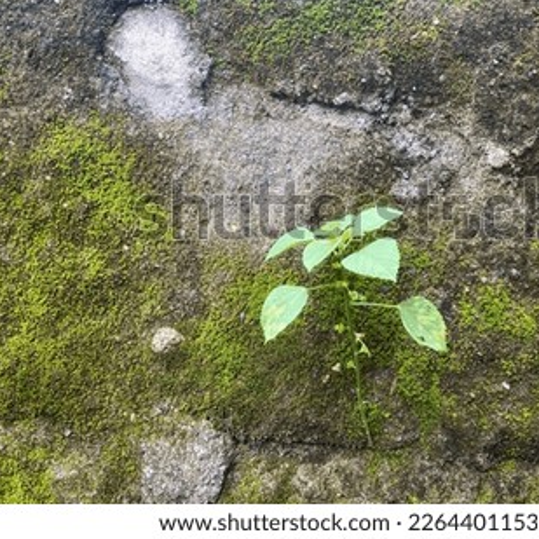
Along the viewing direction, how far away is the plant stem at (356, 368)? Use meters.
0.918 m

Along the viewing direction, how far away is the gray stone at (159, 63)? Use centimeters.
98.9 cm

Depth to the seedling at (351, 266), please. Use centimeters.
83.2 cm

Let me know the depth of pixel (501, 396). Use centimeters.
91.6 cm

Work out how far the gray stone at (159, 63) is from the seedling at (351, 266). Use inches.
11.8 in

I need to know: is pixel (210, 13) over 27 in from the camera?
yes

